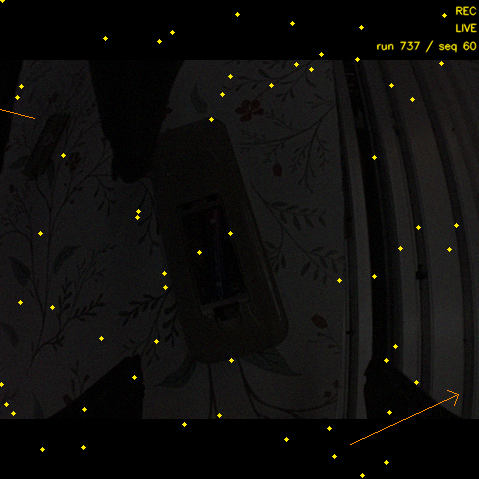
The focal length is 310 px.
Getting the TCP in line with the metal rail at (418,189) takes 10 cm to the right and 3 cm up.
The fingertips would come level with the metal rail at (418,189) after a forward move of 10 cm.
